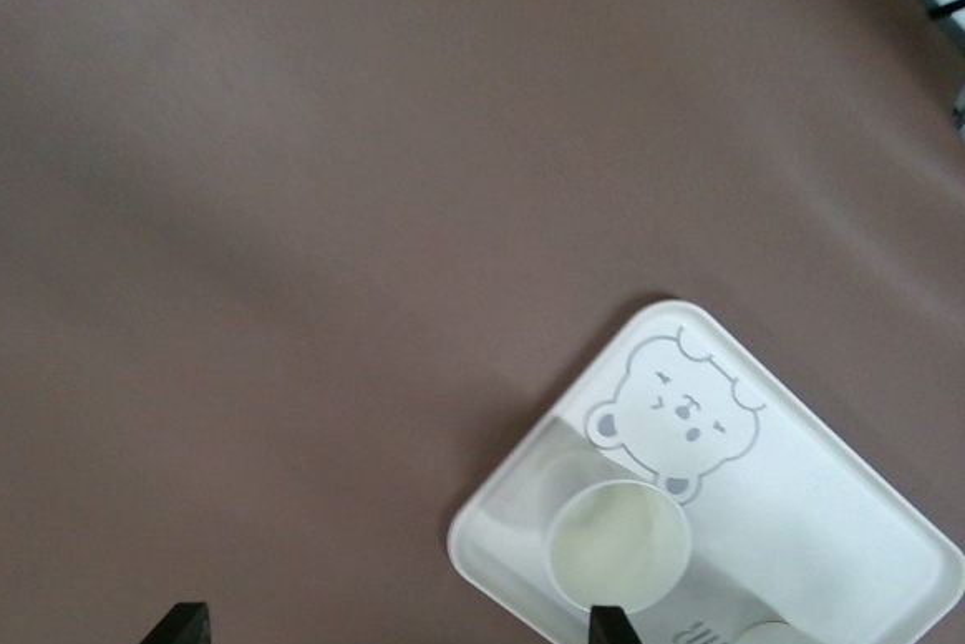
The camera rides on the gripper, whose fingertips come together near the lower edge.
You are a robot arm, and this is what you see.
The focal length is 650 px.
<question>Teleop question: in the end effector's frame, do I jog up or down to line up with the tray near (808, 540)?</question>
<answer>down</answer>
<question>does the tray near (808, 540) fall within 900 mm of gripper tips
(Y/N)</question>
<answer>Y</answer>
